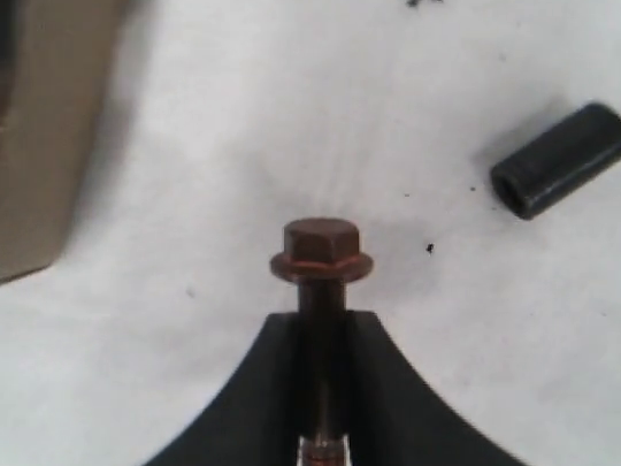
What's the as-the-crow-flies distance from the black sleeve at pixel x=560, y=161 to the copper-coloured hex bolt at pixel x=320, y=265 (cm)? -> 7.7cm
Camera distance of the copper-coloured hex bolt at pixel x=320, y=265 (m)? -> 0.105m
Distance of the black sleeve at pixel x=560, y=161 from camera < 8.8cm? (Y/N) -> N
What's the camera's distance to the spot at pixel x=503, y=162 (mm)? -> 149mm
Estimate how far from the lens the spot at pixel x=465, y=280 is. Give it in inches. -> 6.4in
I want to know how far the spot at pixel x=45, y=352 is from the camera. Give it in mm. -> 157mm
